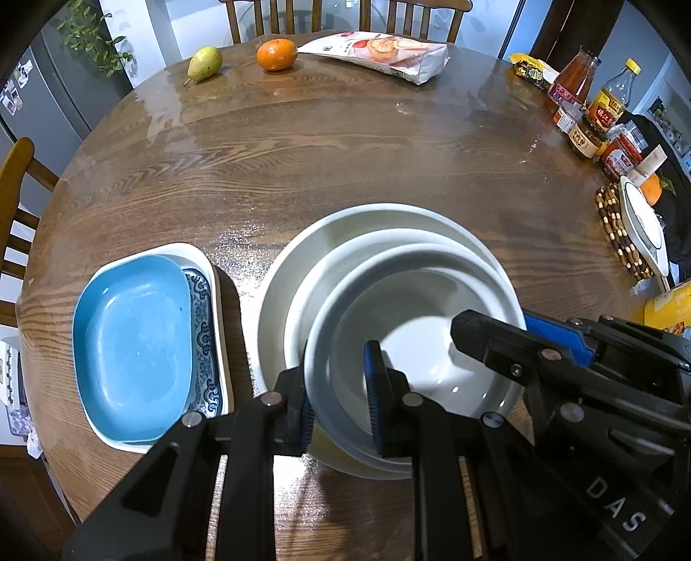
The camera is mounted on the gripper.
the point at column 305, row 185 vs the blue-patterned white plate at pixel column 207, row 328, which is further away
It would be the point at column 305, row 185.
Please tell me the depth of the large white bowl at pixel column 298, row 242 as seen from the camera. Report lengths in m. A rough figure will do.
Around 0.13 m.
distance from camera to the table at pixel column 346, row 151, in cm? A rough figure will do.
Depth: 23 cm.
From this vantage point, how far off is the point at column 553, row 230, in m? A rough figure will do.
Somewhere near 0.22 m.
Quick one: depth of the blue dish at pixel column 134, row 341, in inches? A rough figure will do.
The camera is 6 in from the blue dish at pixel column 134, row 341.
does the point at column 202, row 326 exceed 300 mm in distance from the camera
No
